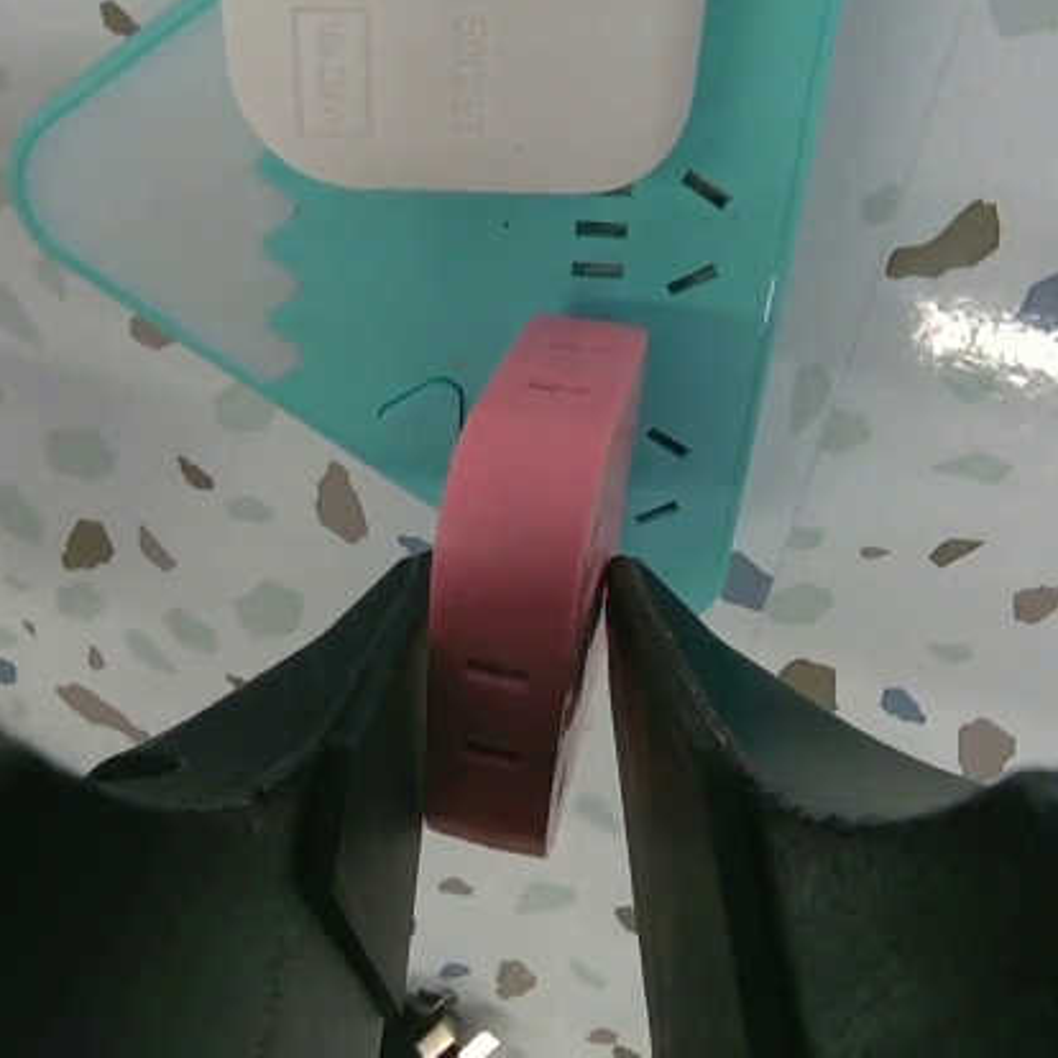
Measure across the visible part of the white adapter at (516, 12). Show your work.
Physical span: about 5.4 cm
Edge pixels: (223, 12), (701, 12)
Span in the image = 701 - 223 = 478 px
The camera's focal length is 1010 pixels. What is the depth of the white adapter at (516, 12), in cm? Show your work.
Depth = focal length * physical span / span in the image = 1010 * 5.4 / 478 = 11.4 cm
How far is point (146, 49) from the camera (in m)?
0.14
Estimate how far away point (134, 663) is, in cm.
26.9
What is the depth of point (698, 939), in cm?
7.1
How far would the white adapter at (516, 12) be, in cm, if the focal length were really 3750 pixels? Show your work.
Depth = focal length * physical span / span in the image = 3750 * 5.4 / 478 = 42.4 cm
